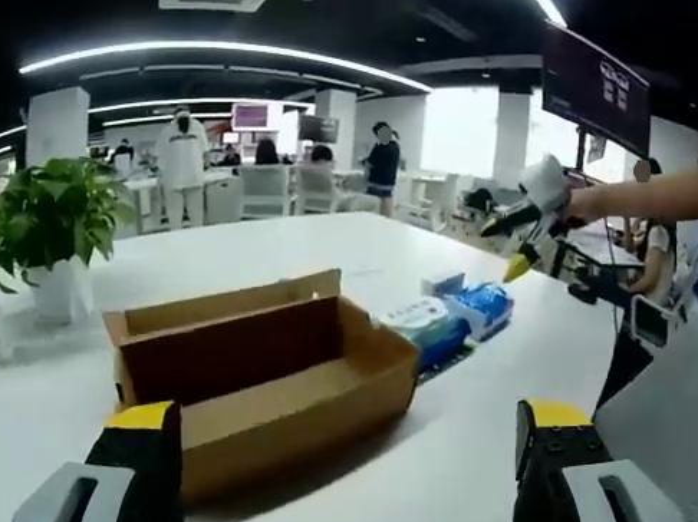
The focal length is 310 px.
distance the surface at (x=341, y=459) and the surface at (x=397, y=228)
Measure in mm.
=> 982 millimetres
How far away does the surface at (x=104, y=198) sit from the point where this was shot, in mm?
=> 430 millimetres
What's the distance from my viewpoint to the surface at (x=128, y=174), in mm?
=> 3956 millimetres
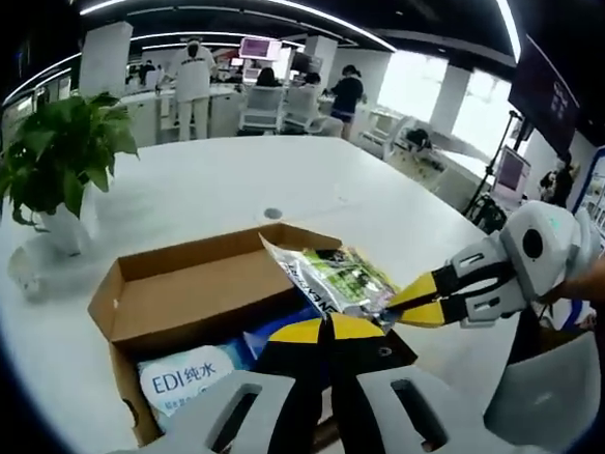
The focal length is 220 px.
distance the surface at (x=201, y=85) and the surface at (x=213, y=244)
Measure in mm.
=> 2463 millimetres
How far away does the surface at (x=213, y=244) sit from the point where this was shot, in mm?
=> 331 millimetres
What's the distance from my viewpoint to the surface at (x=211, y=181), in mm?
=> 558 millimetres
